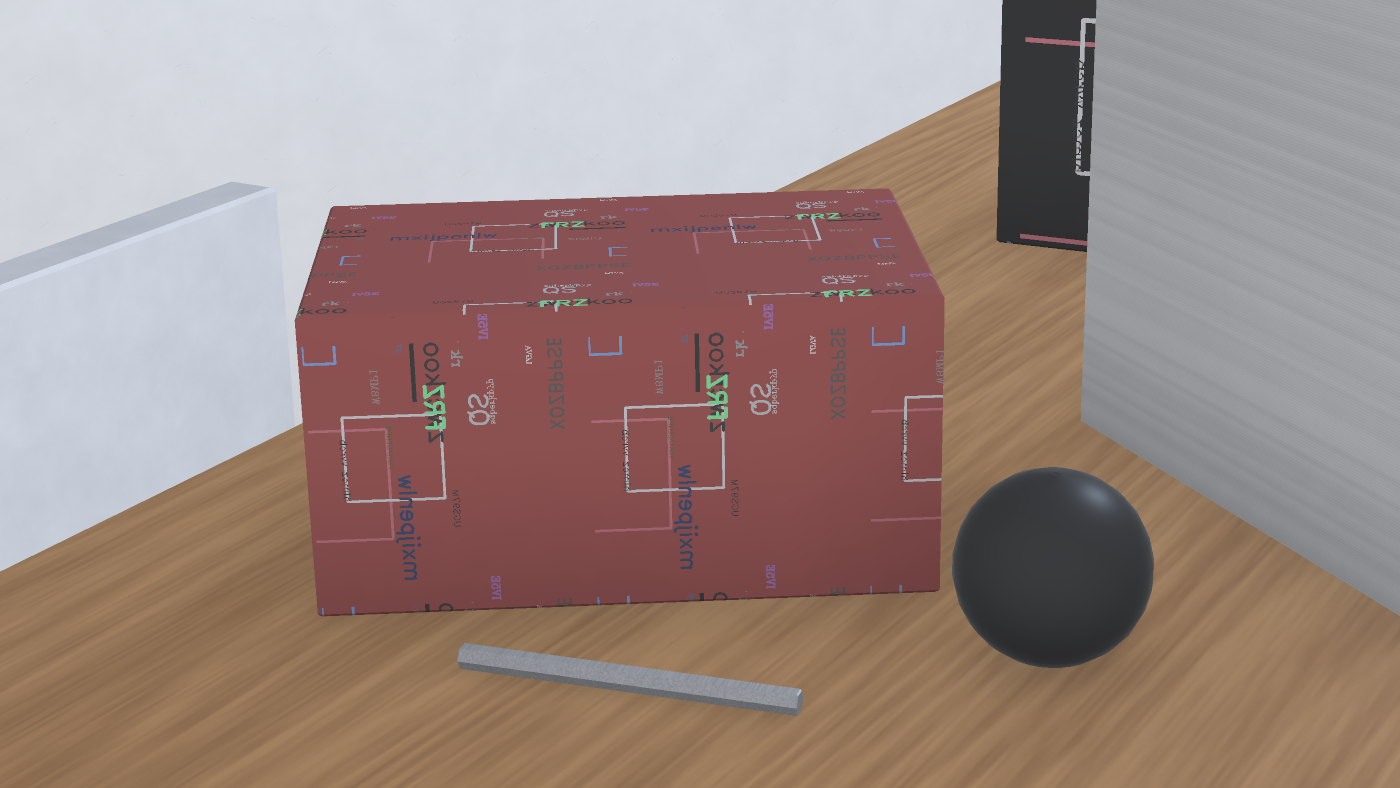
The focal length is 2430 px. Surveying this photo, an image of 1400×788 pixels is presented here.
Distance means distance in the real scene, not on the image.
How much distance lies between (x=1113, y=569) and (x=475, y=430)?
0.437ft

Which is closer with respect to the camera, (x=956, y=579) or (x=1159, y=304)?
(x=956, y=579)

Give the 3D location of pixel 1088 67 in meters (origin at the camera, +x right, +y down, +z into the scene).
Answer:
(0.118, -0.099, 0.736)

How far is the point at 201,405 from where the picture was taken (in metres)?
2.185

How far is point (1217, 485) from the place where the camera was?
0.564m

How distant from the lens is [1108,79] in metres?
0.581

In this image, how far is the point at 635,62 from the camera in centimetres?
304.4

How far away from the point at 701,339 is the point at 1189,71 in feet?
0.446

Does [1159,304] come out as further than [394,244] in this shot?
Yes

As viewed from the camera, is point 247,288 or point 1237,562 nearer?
point 1237,562

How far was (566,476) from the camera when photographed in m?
0.507

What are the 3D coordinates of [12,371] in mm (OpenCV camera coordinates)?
(-559, -18, 1977)

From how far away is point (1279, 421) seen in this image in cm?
53.7

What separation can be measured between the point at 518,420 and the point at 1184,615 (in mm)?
145

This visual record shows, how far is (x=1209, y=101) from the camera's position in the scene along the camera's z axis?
54.4 centimetres

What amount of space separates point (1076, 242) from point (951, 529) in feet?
0.737

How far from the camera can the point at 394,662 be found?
495 mm

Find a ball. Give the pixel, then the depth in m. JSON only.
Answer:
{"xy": [1053, 567], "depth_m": 0.465}
